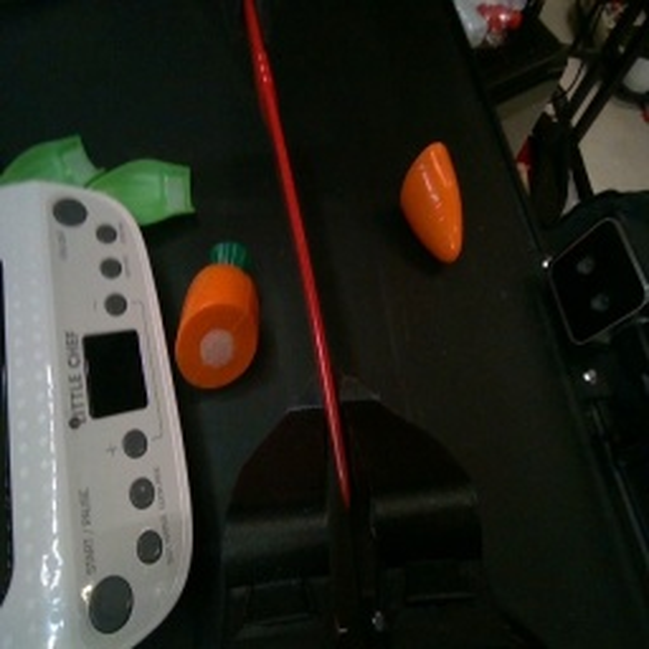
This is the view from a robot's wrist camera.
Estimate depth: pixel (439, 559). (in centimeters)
7.0
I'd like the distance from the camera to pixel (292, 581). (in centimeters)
7.1
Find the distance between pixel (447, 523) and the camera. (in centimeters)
7.1
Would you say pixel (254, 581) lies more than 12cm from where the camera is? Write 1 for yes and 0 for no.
0
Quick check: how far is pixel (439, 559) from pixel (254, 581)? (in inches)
1.3
